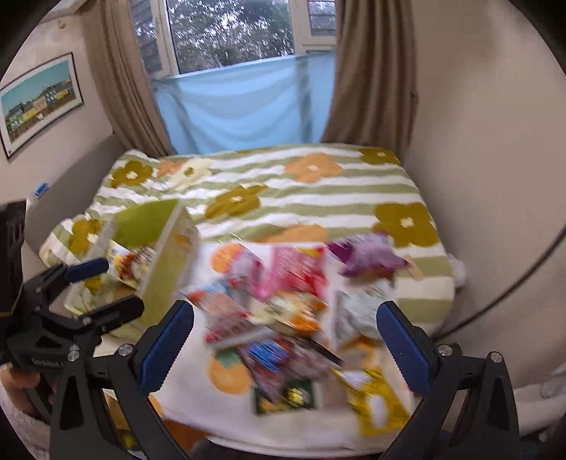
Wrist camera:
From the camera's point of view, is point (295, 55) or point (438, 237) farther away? Point (295, 55)
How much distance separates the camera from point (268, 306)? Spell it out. Twenty-nine centimetres
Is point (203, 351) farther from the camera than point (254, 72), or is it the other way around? Point (254, 72)
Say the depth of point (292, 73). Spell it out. One hundred three centimetres
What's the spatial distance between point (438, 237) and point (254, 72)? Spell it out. One hundred thirty-three centimetres
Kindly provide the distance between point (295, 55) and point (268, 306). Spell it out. One hundred thirty-eight centimetres
